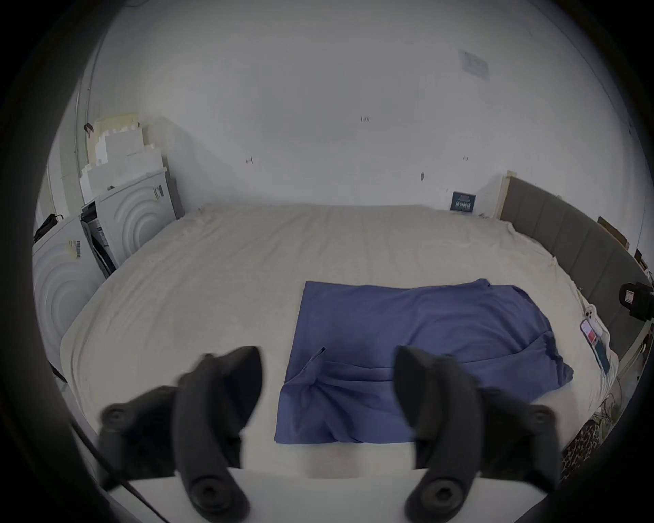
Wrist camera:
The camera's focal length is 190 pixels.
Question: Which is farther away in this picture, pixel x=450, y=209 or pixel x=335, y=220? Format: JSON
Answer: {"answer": "pixel x=450, y=209"}

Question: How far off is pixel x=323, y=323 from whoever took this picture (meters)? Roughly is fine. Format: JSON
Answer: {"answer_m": 0.36}

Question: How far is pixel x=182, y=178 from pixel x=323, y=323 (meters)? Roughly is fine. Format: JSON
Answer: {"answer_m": 1.39}

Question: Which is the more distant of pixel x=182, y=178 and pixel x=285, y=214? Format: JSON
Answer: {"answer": "pixel x=182, y=178"}

